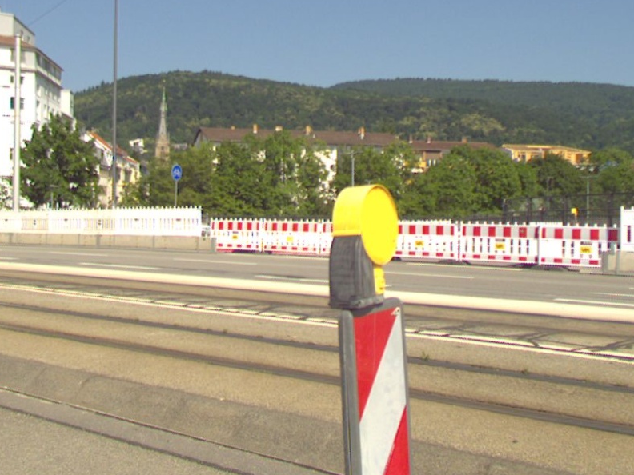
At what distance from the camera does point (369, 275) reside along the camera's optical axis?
1758 centimetres

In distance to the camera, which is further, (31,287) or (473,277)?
(473,277)

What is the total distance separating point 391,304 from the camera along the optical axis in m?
10.4

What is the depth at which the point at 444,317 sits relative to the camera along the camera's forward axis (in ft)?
30.0

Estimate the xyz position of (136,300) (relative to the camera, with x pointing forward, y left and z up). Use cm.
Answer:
(1027, 237, -80)

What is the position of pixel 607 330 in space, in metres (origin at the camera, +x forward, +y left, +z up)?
(8.33, -2.85, -0.88)

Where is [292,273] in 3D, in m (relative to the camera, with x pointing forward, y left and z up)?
(18.24, 0.59, -0.77)

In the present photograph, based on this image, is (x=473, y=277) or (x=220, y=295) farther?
(x=473, y=277)

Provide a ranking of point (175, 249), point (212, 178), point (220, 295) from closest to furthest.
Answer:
point (220, 295) → point (175, 249) → point (212, 178)

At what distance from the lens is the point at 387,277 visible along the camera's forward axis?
16.8m

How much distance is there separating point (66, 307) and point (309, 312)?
3.01 metres

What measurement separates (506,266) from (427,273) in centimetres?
351

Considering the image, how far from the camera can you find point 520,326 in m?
8.44

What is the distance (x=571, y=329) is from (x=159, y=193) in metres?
72.6

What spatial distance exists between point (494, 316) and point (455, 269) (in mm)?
10874

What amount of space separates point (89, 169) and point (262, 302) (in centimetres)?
6387

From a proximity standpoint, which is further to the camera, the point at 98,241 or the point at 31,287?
the point at 98,241

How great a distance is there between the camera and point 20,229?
3243cm

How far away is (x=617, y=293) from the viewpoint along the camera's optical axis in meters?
14.1

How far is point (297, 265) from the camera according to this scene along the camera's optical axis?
21190 millimetres

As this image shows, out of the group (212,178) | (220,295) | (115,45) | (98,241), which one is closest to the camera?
(220,295)

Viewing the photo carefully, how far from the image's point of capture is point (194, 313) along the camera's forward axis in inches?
356

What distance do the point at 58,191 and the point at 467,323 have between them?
212 ft
